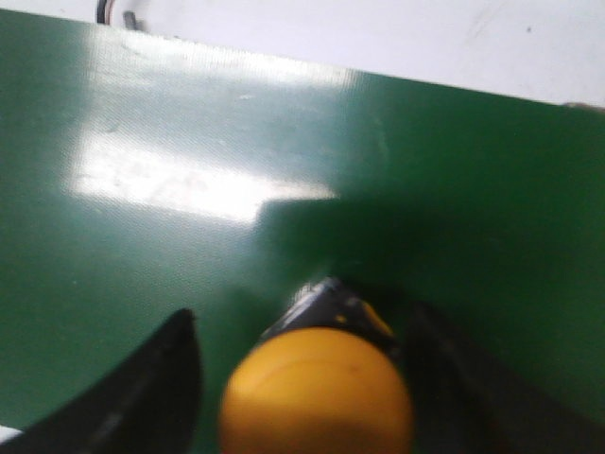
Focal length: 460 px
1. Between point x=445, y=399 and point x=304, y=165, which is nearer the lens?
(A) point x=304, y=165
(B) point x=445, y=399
B
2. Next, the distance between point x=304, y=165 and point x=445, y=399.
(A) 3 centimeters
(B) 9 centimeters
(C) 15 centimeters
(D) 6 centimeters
B
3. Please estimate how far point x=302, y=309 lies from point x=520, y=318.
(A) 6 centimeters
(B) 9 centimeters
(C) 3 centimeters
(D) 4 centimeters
B
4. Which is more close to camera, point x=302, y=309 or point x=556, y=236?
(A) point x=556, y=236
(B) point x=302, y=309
B
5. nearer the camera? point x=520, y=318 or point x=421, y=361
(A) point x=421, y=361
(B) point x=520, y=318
A
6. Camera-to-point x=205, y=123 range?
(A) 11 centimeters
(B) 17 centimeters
B
